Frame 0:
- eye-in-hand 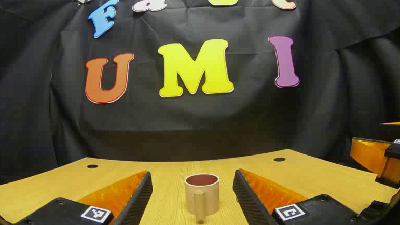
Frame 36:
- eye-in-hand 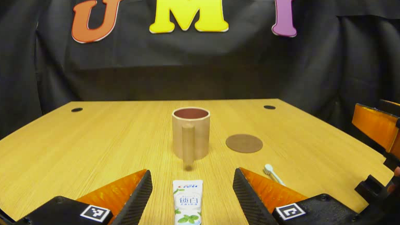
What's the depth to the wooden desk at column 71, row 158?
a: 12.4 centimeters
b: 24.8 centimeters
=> b: 24.8 centimeters
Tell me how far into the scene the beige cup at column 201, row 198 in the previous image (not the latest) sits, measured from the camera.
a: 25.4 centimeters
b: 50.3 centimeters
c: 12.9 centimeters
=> a: 25.4 centimeters
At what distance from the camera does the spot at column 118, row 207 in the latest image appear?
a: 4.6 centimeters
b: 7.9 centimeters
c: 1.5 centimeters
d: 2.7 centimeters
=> b: 7.9 centimeters
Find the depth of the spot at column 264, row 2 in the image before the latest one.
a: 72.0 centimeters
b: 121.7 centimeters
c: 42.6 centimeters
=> a: 72.0 centimeters
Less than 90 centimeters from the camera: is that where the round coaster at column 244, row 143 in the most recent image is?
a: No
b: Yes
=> b: Yes
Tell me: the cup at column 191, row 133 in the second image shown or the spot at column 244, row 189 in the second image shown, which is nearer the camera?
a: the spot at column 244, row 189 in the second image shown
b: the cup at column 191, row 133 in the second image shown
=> a: the spot at column 244, row 189 in the second image shown
